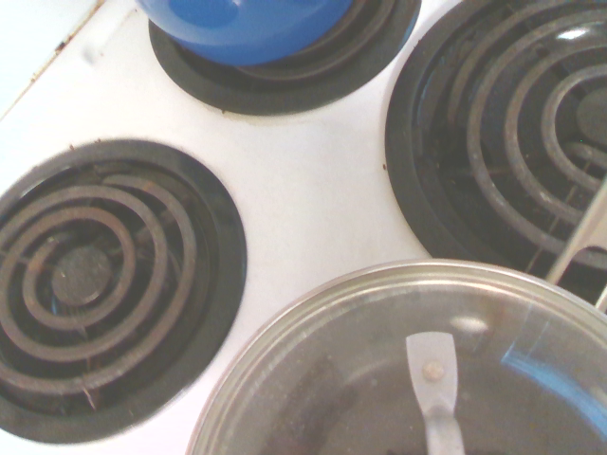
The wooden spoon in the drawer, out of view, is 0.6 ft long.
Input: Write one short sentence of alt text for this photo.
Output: A clear lid and a blue object sit on a white electric stove with dark coil burners.
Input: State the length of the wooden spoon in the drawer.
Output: 0.6 ft
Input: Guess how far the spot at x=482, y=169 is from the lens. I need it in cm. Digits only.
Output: 31.0
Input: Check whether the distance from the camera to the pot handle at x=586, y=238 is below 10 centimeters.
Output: nope
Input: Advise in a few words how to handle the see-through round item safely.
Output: Lift it gently by its handle; it may be hot.
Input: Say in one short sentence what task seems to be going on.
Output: Someone or a robot seems to be cooking or handling cookware on a stove.
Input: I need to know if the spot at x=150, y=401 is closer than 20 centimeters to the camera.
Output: nope
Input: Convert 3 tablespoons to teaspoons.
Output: 9 teaspoons
